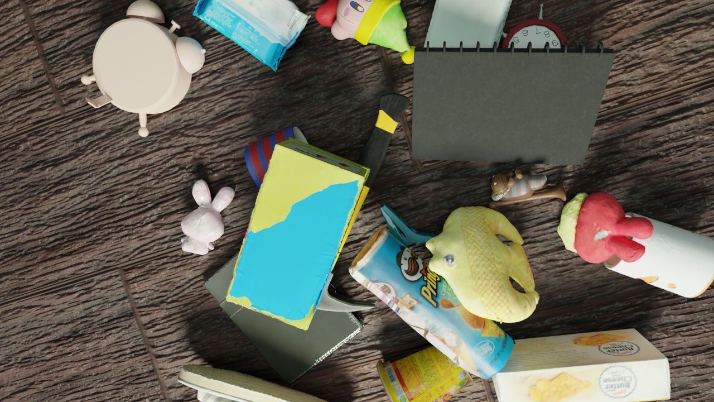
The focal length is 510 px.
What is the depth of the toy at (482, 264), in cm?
66.6
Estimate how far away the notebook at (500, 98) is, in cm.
65.7
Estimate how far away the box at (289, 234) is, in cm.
66.2
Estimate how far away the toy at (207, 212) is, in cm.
76.4
